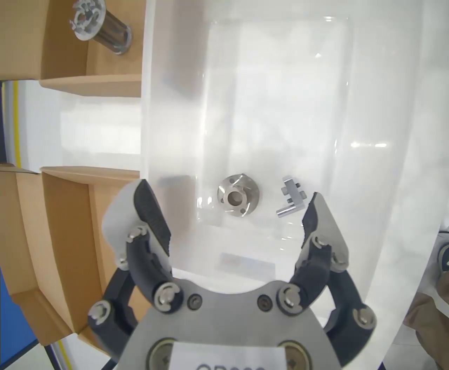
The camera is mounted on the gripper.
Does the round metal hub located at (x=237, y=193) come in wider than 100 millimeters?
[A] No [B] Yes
[A] No

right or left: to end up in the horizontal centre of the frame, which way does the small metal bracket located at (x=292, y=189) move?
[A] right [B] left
[B] left

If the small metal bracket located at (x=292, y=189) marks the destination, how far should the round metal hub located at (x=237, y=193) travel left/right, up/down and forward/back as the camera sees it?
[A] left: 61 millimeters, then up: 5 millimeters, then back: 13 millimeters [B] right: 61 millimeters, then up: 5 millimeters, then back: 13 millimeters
[B] right: 61 millimeters, then up: 5 millimeters, then back: 13 millimeters

